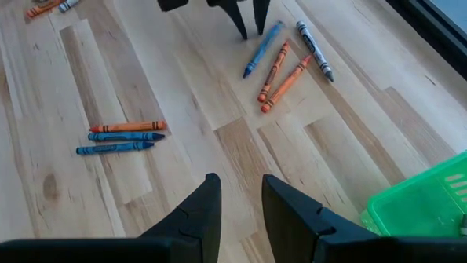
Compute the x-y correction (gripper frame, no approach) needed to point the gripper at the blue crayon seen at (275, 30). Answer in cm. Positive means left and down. [-6.0, -7.5]
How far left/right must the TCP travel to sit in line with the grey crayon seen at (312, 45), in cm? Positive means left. -10.1
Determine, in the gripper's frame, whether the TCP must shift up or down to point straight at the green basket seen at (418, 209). down
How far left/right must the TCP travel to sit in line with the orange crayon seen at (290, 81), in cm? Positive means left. -7.0
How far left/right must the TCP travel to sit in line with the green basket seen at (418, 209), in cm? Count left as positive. -18.2
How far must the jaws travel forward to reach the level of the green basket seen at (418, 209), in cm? 11.1
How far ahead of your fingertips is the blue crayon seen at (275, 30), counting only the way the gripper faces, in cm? 26.0
